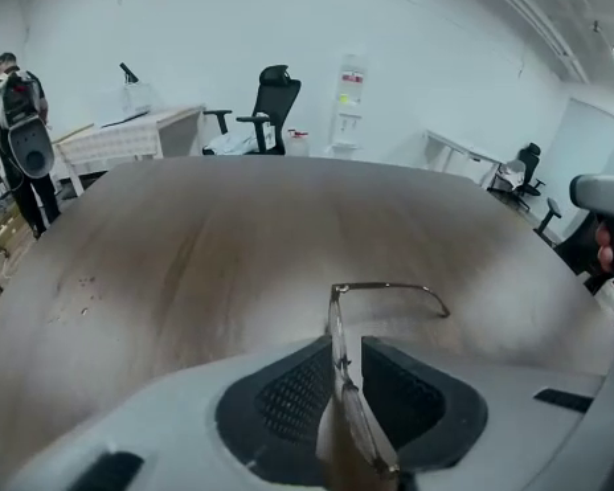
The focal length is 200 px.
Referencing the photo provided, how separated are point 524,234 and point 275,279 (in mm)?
619

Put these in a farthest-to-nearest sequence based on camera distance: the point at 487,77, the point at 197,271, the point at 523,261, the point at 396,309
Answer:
the point at 487,77 → the point at 523,261 → the point at 197,271 → the point at 396,309

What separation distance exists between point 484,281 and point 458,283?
2.37 inches

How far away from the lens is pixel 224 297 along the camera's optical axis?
8.51 inches

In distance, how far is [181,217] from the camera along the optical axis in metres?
0.31

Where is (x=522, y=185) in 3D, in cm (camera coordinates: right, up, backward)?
(365.7, 104.1, -215.9)

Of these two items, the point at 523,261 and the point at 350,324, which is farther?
the point at 523,261

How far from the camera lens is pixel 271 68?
1285 millimetres

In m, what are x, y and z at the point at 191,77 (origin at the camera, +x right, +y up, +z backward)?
(-1.231, 1.626, -1.548)

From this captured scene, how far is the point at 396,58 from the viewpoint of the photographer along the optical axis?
58.51 inches

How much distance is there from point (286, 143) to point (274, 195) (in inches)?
66.29

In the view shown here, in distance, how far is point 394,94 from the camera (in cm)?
174.9

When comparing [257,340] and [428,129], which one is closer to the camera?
[257,340]

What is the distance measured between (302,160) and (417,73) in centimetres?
232.2

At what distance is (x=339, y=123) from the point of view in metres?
1.77

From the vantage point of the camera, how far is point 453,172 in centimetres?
227.6

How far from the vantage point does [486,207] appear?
1.402ft

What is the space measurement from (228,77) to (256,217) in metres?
2.17

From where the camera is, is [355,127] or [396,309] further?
[355,127]

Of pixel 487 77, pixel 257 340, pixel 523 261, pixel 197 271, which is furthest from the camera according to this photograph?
pixel 487 77

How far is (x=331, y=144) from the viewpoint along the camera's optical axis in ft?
6.37

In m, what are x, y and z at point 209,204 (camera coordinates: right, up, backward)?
(-0.173, 0.071, -0.345)

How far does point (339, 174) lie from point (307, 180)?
0.09 meters
